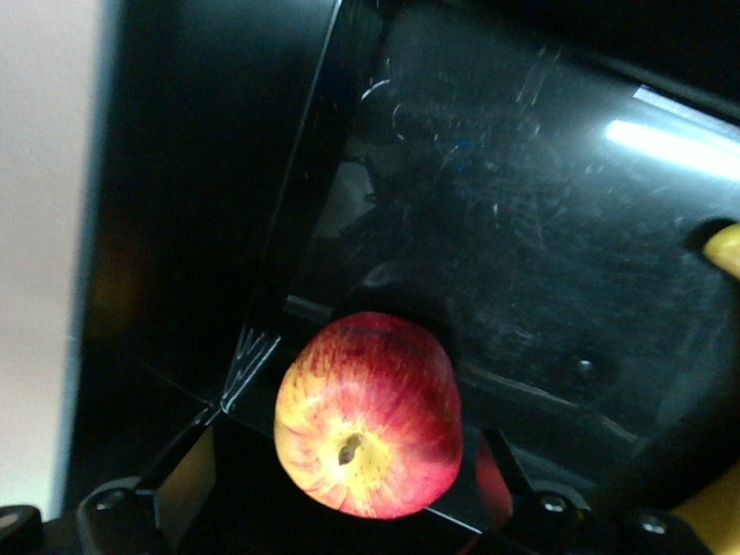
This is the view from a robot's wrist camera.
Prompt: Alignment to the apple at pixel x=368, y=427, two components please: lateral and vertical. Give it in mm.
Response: 9 to the right; 17 up

